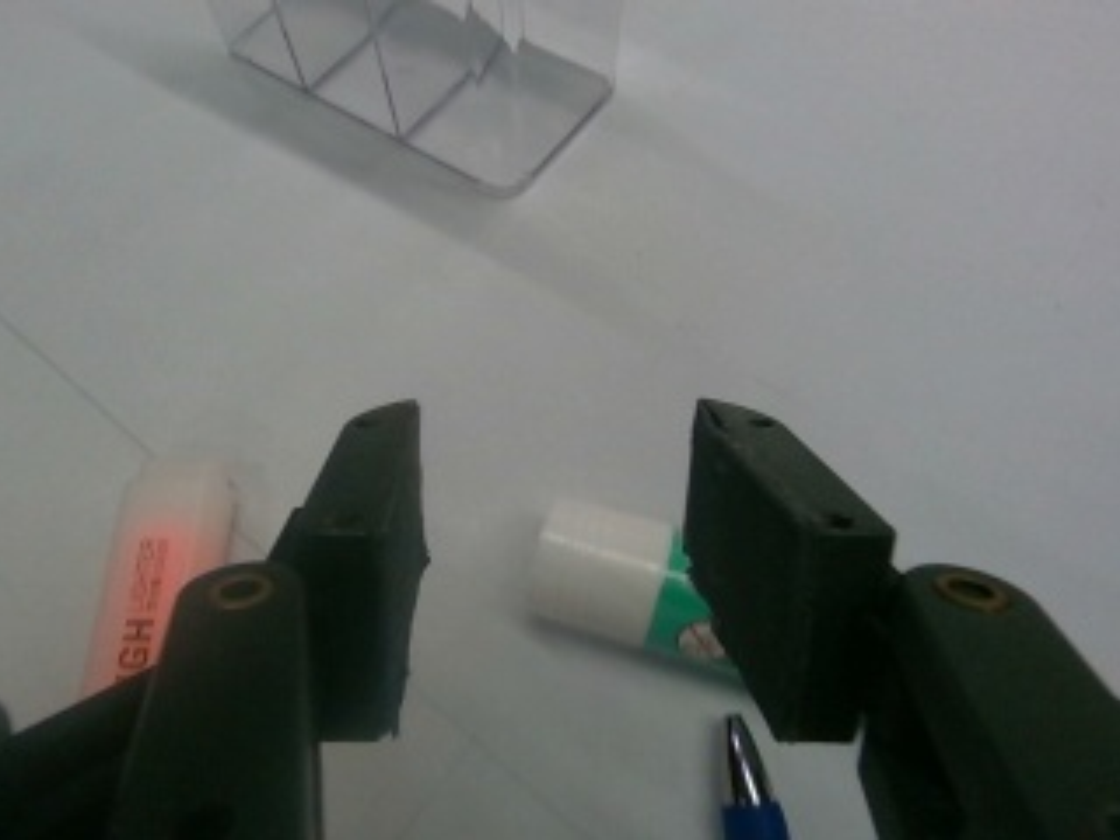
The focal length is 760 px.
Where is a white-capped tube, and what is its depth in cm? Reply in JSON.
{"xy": [614, 582], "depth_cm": 15.0}
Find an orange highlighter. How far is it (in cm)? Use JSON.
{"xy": [155, 579], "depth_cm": 16.5}
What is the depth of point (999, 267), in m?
0.20
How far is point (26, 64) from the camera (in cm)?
26.6
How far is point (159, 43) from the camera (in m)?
0.27
